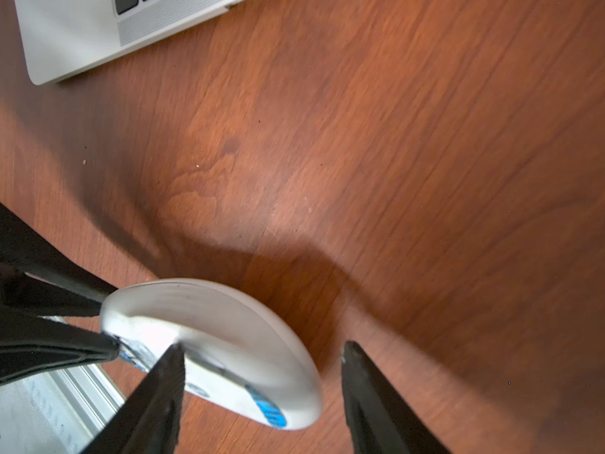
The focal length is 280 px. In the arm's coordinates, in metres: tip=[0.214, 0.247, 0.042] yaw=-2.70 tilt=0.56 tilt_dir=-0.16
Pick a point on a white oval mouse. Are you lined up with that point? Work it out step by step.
White oval mouse: at (251, 368)
Where the gripper would land: (281, 345)
Gap right in the picture ≈ -0.009 m
Gap up in the picture ≈ -0.007 m
Picture right, in the arm's axes = (cos(yaw), sin(yaw)) = (cos(-2.70), sin(-2.70)) = (-0.904, -0.427)
Picture up, in the arm's axes = (-sin(yaw), cos(yaw)) = (0.427, -0.904)
Move = gap right × picture right + gap up × picture up = -0.009 × (-0.904, -0.427) + (-0.007) × (0.427, -0.904) = (0.005, 0.010) m
Target = tip + move = (0.214, 0.247) + (0.005, 0.010) = (0.219, 0.257) m
Length of the move = √(0.005² + 0.010²) = 0.011 m
Lined up (within 0.02 m)? 0.011 < 0.02, so yes
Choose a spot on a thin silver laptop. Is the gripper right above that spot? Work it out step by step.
Thin silver laptop: at (94, 7)
Where the gripper would land: (281, 345)
Gap right in the picture ≈ -0.120 m
Gap up in the picture ≈ 0.137 m
Picture right, in the arm's axes = (cos(yaw), sin(yaw)) = (cos(-2.70), sin(-2.70)) = (-0.904, -0.427)
Picture up, in the arm's axes = (-sin(yaw), cos(yaw)) = (0.427, -0.904)
Move = gap right × picture right + gap up × picture up = -0.120 × (-0.904, -0.427) + 0.137 × (0.427, -0.904) = (0.167, -0.073) m
Target = tip + move = (0.214, 0.247) + (0.167, -0.073) = (0.381, 0.174) m
Length of the move = √(0.167² + (-0.073)²) = 0.182 m
Lined up (within 0.02 m)? 0.182 ≥ 0.02, so no
